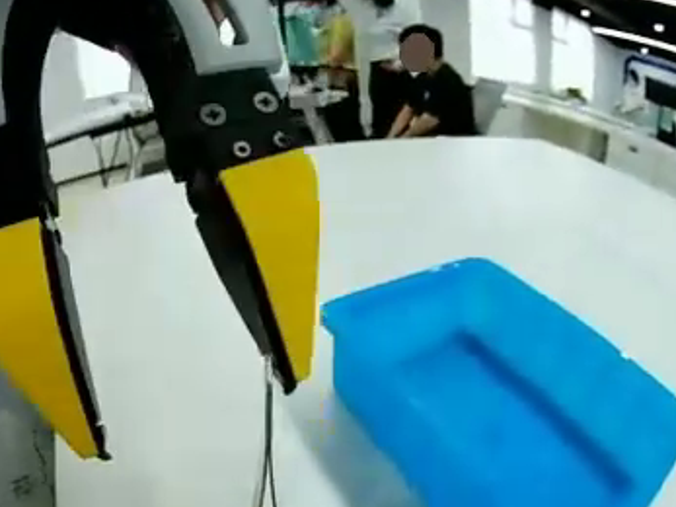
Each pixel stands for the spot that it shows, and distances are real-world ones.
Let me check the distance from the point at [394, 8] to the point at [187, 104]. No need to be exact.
I'd say 270 centimetres.
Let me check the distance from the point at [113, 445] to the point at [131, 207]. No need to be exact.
I'd say 41 centimetres.
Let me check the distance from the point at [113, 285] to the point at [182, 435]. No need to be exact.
I'd say 19 centimetres.
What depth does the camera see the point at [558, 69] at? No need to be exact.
The camera is 489 centimetres from the point at [558, 69].
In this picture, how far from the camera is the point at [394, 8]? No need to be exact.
Looks like 227 centimetres.
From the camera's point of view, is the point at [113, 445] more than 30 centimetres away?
No.
